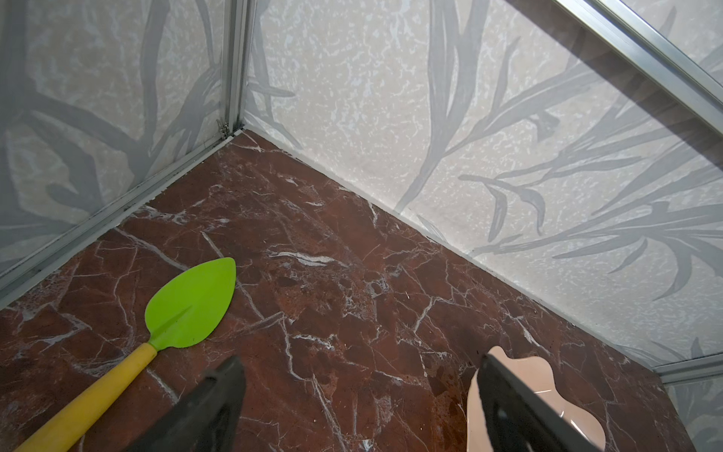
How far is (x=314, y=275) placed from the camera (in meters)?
0.378

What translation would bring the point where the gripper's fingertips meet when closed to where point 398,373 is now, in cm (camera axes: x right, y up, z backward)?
(5.4, -14.0, -25.4)

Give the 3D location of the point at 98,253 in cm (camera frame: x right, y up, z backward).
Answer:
(-28.9, -2.9, -28.0)

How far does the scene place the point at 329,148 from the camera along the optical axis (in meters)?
0.525

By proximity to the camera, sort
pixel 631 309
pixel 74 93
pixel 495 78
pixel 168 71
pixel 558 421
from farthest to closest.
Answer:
pixel 631 309 → pixel 495 78 → pixel 168 71 → pixel 74 93 → pixel 558 421

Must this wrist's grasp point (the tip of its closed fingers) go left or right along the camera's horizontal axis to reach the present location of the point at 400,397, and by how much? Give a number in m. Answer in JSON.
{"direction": "right", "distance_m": 0.054}

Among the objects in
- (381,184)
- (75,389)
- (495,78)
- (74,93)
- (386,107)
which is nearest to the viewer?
(75,389)

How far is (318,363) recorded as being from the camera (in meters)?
0.311

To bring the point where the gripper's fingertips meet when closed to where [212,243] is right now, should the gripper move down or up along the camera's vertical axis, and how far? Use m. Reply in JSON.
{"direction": "up", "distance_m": 0.028}

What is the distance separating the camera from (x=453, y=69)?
0.389 meters

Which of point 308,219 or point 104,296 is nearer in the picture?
point 104,296

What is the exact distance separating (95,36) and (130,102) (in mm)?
77

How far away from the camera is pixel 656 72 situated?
11.93 inches

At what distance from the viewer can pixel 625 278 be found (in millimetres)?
538

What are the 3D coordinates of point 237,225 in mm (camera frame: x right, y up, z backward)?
(-179, -1, -371)

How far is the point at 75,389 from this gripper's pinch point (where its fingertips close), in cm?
28.5

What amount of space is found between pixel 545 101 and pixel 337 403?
49.0cm

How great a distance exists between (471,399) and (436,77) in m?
0.423

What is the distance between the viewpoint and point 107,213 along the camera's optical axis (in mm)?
350

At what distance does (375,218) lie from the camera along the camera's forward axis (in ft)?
1.660

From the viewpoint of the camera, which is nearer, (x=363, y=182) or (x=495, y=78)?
(x=495, y=78)

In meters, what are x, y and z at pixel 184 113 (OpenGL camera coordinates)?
(-0.288, 0.171, -0.415)

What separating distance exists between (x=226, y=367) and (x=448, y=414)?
1.197 feet

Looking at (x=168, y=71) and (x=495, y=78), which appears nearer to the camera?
(x=168, y=71)

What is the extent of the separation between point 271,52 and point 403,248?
40.2 cm

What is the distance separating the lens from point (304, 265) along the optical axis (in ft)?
1.250

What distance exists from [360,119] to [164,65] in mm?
296
